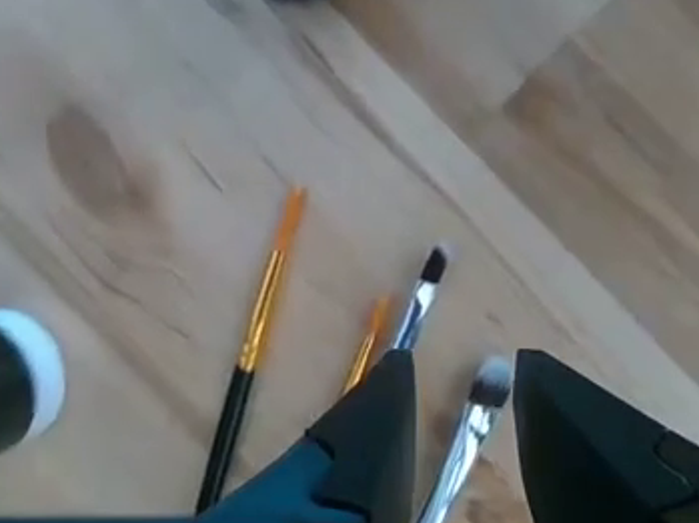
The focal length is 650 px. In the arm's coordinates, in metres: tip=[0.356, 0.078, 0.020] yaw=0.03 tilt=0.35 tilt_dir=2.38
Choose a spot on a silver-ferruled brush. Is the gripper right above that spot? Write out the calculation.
Silver-ferruled brush: pixel (457, 451)
Where the gripper would land: (497, 331)
Gap right in the picture ≈ -0.008 m
Gap up in the picture ≈ -0.027 m
Picture right, in the arm's axes = (cos(yaw), sin(yaw)) = (cos(0.03), sin(0.03)) = (1.000, 0.030)
Picture up, in the arm's axes = (-sin(yaw), cos(yaw)) = (-0.030, 1.000)
Move = gap right × picture right + gap up × picture up = -0.008 × (1.000, 0.030) + (-0.027) × (-0.030, 1.000) = (-0.007, -0.027) m
New position = tip + move = (0.356, 0.078) + (-0.007, -0.027) = (0.349, 0.051) m
Length of the move = √((-0.007)² + (-0.027)²) = 0.028 m
Lined up (within 0.02 m)? 0.028 ≥ 0.02, so no
